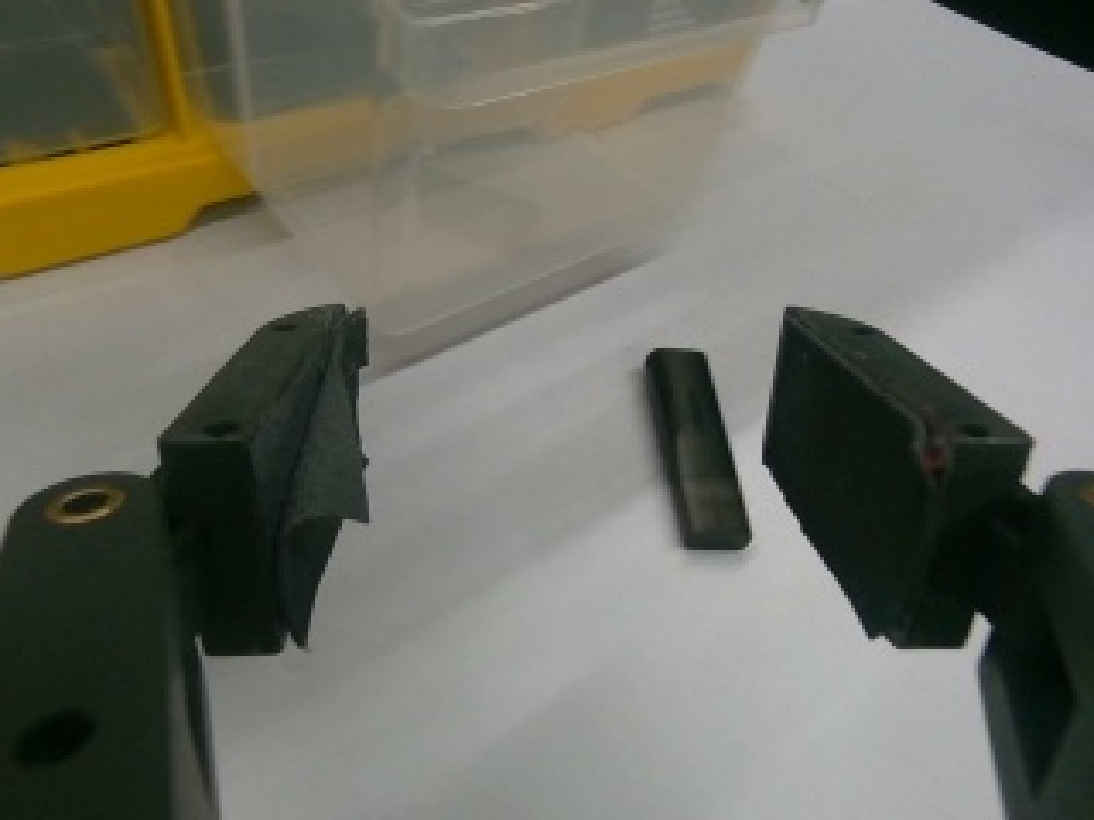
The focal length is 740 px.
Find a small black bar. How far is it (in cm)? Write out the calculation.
Pixel: (695, 445)
Endpoints: (664, 457), (727, 442)
Span in the image = √((727 − 664)² + (457 − 442)²) = 65 px
True span ≈ 1.8 cm
Distance = focal length × true span ÷ span in the image = 740 × 1.8 ÷ 65 = 20.5 cm
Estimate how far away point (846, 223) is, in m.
0.29
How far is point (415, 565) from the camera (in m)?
0.17
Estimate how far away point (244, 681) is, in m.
0.14
